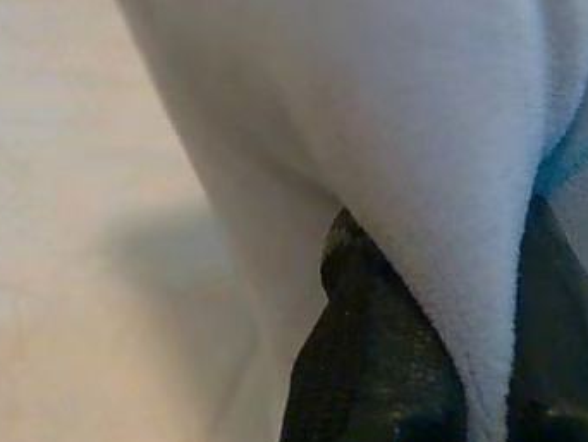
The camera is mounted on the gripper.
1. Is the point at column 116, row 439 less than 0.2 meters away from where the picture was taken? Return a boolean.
False
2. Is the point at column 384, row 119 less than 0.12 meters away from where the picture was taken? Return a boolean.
True
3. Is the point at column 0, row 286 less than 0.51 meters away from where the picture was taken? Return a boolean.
True
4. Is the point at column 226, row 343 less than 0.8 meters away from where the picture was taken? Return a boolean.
True
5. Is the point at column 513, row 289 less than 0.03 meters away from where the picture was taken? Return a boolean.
False
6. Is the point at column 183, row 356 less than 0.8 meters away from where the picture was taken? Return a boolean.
True
